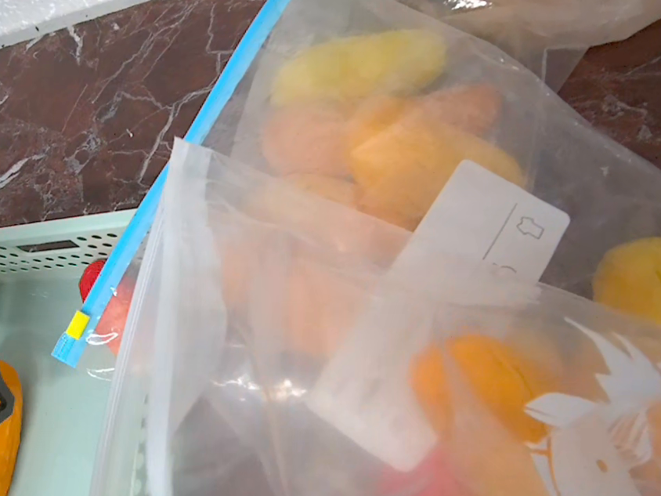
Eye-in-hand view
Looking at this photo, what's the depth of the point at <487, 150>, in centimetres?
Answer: about 31.4 cm
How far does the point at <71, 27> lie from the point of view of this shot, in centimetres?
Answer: about 57.3 cm
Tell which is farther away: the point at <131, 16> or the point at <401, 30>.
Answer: the point at <131, 16>
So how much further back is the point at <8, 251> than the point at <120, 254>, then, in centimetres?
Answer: about 13.2 cm
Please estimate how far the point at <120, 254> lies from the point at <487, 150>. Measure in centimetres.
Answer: about 20.2 cm
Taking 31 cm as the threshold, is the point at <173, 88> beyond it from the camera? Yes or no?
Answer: yes
